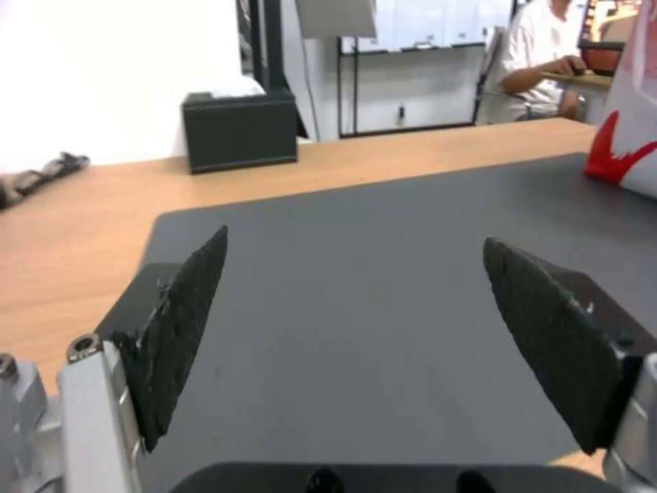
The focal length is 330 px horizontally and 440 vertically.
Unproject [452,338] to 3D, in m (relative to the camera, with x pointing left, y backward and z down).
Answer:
(-0.108, -0.289, 0.059)

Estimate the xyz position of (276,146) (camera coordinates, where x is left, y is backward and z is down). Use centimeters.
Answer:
(9.7, -63.7, -14.5)

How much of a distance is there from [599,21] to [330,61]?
79.39 inches

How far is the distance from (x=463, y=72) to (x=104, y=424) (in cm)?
368.3

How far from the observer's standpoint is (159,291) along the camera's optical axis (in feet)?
0.298

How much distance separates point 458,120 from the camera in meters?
3.374

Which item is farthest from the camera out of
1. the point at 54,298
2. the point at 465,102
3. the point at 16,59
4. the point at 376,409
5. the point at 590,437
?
the point at 465,102

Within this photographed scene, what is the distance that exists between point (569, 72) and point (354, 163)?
1.558m

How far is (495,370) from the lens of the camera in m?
0.263

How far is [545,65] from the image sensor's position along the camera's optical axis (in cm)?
176.7

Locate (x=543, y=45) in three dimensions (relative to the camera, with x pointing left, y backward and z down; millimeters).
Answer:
(-1276, -1948, -897)

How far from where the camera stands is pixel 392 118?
10.460 ft

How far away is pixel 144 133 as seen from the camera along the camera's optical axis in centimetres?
68.3

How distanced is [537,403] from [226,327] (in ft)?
0.832

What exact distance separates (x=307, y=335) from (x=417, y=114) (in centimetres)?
324.9

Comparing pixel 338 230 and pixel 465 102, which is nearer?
pixel 338 230

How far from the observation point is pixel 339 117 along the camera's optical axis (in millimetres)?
2941

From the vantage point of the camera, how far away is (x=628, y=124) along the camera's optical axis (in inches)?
18.84

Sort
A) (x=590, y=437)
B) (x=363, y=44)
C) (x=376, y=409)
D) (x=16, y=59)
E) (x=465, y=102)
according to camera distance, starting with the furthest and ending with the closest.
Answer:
(x=465, y=102)
(x=363, y=44)
(x=16, y=59)
(x=376, y=409)
(x=590, y=437)

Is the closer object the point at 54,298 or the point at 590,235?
the point at 54,298

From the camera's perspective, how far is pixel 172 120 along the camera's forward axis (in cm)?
69.0

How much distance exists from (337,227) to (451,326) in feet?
0.618
